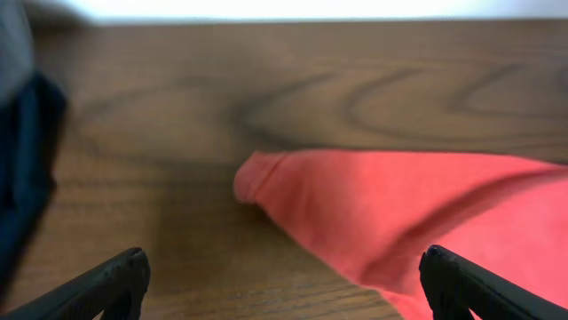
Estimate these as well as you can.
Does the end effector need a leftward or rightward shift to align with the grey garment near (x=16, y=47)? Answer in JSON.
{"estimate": "left"}
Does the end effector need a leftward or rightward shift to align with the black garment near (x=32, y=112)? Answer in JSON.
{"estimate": "left"}
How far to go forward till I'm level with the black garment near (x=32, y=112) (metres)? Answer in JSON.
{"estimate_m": 0.090}
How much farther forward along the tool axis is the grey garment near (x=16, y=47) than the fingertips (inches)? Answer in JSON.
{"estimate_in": 3.6}
